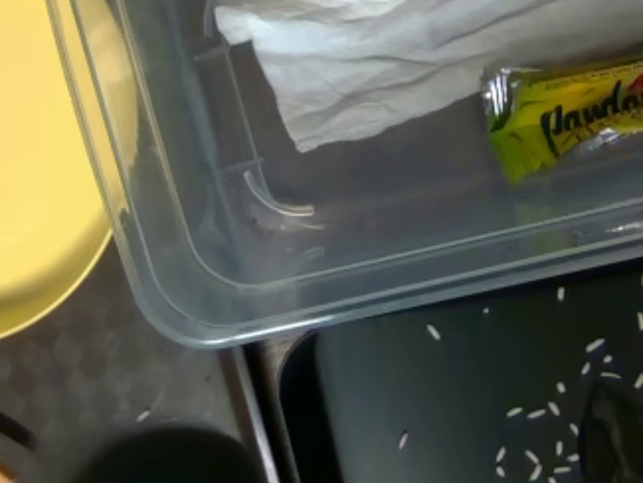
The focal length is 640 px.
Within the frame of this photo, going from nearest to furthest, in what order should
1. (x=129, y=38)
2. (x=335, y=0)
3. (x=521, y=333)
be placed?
(x=129, y=38)
(x=335, y=0)
(x=521, y=333)

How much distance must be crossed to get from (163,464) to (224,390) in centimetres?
4.4

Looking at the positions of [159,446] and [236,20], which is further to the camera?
[159,446]

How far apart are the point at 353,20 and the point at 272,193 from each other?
0.07 meters

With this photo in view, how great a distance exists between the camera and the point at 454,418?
268 mm

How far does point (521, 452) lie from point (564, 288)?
68 mm

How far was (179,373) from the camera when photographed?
271mm

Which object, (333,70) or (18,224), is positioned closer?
(333,70)

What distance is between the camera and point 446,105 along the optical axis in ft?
0.78

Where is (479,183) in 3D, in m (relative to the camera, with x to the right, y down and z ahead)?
(0.059, -0.022, 0.247)

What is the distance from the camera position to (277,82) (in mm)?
230

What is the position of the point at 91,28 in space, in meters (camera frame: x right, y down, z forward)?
(-0.060, -0.055, 0.159)

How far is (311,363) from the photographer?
0.27m

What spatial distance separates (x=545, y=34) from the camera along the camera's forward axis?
0.23 m

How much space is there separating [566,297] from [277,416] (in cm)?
12.3

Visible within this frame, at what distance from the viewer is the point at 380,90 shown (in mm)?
235

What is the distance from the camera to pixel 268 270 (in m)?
0.26

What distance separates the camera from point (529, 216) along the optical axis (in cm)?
24.4

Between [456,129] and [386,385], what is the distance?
10.5 cm

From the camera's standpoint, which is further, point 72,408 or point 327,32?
point 72,408

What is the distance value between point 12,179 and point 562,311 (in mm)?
228

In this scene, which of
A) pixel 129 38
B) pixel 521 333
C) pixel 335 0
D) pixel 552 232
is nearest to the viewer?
pixel 129 38

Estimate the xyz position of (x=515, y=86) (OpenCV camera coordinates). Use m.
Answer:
(0.066, -0.054, 0.225)
